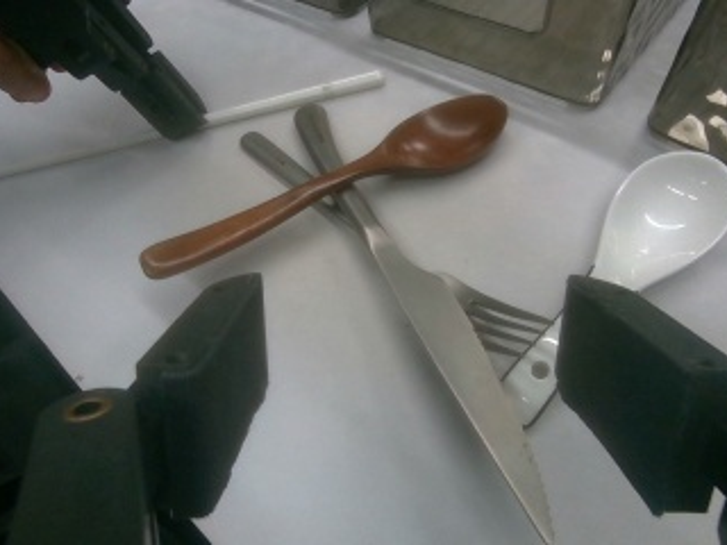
From the camera, how far is the knife at <444, 341>, in millimetres?
Answer: 173mm.
Compare the depth of the point at <189, 53> and the point at <26, 194>; which is closer to the camera?
Answer: The point at <26, 194>.
Is the point at <76, 107> or the point at <637, 312> the nearer one?
Answer: The point at <637, 312>.
what depth is the point at <623, 51> at
Give it in millimetres.
Answer: 235mm.
